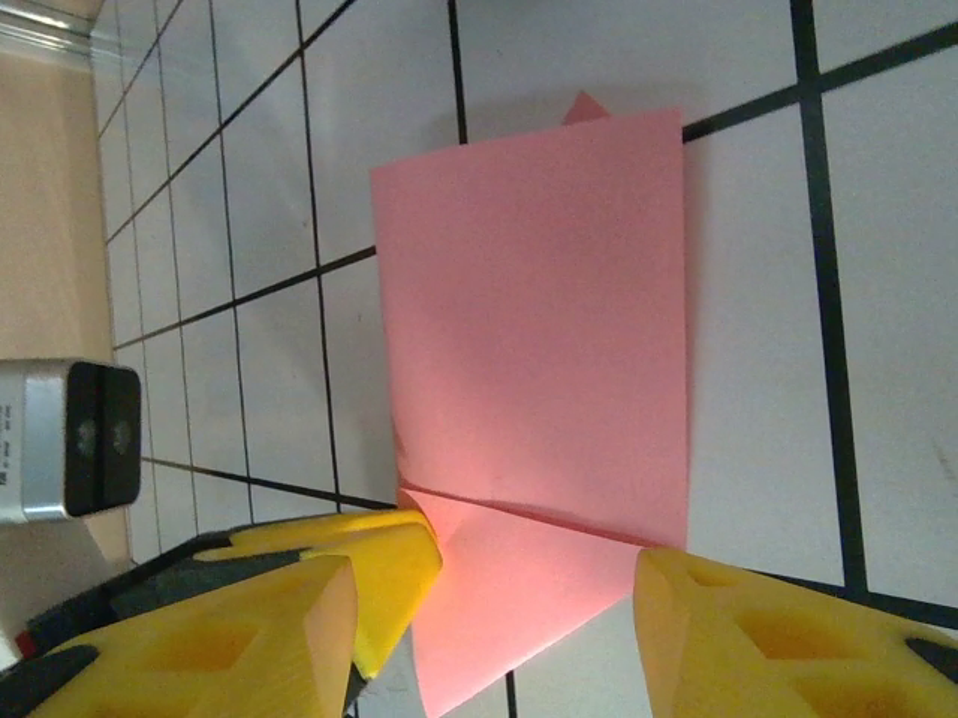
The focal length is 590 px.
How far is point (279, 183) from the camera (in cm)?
28.4
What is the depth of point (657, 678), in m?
0.082
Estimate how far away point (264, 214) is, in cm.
29.9
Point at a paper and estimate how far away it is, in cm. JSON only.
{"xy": [530, 250], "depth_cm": 16.3}
